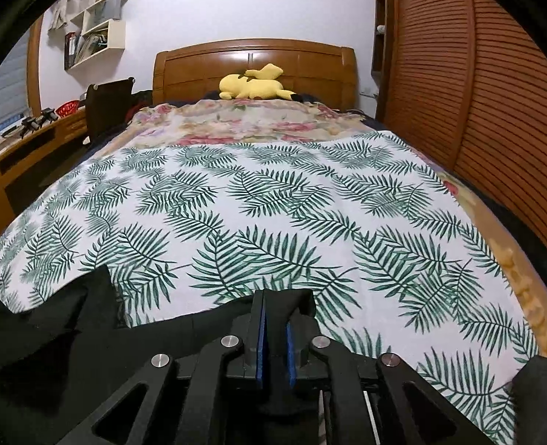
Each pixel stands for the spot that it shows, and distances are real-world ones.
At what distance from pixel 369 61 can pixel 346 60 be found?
18.9 centimetres

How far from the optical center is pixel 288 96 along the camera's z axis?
1.252m

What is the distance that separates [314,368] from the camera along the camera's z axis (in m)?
0.069

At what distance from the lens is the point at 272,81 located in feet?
4.268

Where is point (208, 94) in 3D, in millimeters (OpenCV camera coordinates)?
(-429, -861, 1346)

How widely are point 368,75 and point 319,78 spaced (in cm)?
40.6

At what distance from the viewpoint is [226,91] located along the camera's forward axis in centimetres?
130.4

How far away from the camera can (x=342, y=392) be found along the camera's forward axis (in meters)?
0.053

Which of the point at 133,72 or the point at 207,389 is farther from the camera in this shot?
the point at 133,72

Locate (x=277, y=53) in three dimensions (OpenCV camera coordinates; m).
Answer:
(0.029, -1.162, 1.283)

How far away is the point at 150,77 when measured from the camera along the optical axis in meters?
1.305

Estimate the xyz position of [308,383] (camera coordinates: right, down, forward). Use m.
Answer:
(0.012, 0.055, 0.065)

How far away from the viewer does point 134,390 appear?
5.0cm

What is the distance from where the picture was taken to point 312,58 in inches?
51.64

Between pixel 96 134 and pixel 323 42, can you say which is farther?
pixel 323 42

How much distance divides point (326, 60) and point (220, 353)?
1773 mm

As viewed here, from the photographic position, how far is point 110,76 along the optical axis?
1.215m

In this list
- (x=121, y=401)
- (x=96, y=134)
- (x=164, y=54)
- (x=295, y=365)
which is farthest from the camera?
(x=164, y=54)

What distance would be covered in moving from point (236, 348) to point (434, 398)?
0.233ft

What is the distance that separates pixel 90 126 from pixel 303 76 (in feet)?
4.383

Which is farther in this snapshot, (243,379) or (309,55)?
(309,55)

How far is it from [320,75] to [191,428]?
175.1cm

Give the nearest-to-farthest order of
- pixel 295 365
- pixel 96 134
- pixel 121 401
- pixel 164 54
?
pixel 121 401 → pixel 295 365 → pixel 96 134 → pixel 164 54
